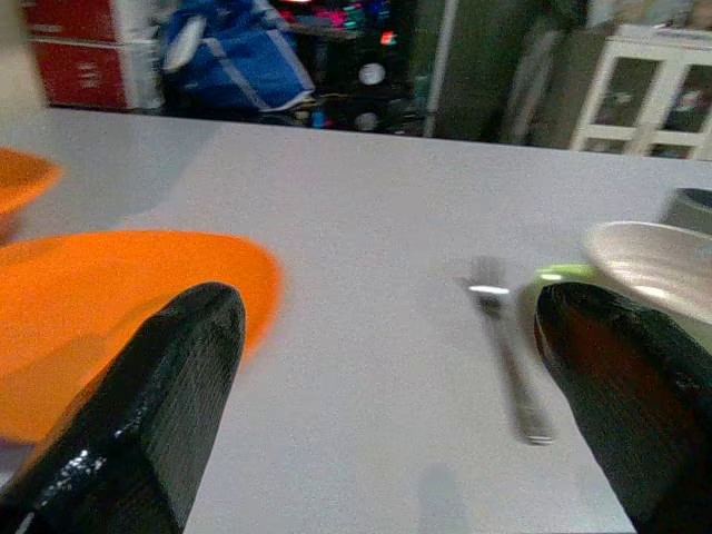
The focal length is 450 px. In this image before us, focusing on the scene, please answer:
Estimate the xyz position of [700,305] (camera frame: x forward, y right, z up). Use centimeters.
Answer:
(34.8, 26.8, -3.4)

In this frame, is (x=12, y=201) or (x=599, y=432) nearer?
(x=599, y=432)

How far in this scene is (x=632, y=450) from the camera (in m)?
0.07

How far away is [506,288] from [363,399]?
18.0 cm

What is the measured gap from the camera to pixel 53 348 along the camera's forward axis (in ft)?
0.90

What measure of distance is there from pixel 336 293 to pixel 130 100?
67.2 centimetres

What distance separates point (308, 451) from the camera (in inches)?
9.15

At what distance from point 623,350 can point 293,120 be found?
0.88 m

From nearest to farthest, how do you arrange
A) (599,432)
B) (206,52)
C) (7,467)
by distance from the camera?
(599,432) → (7,467) → (206,52)

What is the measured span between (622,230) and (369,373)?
250 mm

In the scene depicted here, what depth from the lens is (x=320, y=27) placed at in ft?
3.42

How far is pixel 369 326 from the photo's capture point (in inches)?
12.79

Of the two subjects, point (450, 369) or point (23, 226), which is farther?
point (23, 226)

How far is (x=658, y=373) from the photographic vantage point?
6.6cm

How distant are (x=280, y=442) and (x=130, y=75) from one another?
2.570ft

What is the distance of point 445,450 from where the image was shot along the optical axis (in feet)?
0.79

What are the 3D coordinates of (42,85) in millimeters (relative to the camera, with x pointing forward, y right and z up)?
(783, -549, 309)

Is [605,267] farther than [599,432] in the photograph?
Yes

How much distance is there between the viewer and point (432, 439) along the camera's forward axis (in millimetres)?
246

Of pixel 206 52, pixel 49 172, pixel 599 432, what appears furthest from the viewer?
pixel 206 52

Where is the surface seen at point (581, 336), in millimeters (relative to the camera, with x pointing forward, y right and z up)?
(85, 43, -14)

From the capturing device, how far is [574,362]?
8.8cm

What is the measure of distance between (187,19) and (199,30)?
28 millimetres
